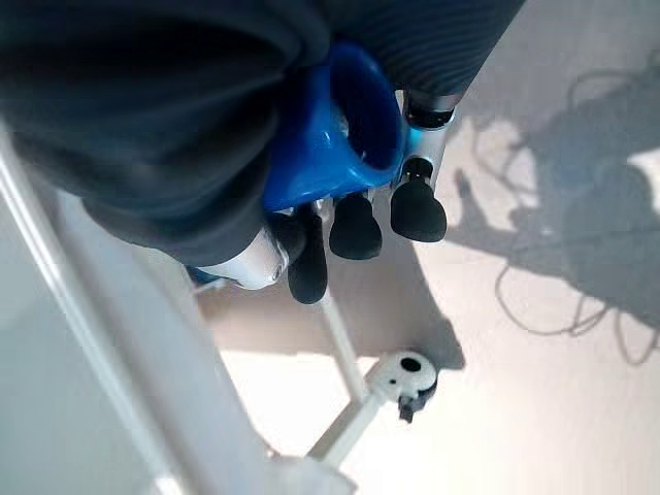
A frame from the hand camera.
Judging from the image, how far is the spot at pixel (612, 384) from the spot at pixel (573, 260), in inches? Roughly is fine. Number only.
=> 8
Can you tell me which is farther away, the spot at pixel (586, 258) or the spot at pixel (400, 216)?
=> spot at pixel (586, 258)
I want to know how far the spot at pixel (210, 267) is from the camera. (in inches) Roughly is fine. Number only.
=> 4
